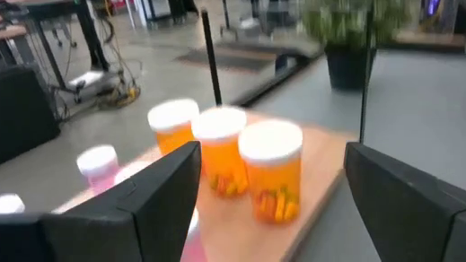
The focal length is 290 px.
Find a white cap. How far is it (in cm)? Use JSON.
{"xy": [272, 137], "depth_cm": 20.4}
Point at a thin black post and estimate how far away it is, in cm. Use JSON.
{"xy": [214, 74], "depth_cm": 39.9}
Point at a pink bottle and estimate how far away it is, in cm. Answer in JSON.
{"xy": [98, 164], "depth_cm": 20.8}
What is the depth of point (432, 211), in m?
0.063
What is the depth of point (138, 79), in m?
3.217
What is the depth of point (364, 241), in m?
0.242
